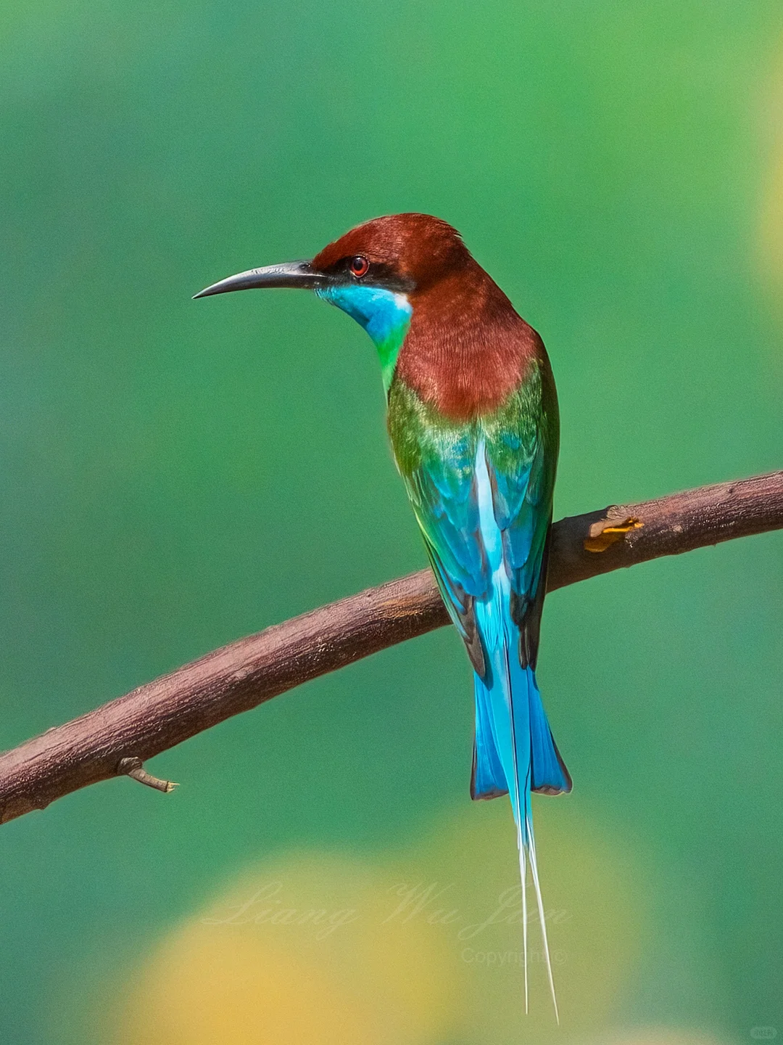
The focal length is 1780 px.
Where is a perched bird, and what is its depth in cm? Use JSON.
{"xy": [465, 465], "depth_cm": 50.3}
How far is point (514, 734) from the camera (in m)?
0.492
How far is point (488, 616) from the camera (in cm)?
49.3
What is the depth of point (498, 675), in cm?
49.3
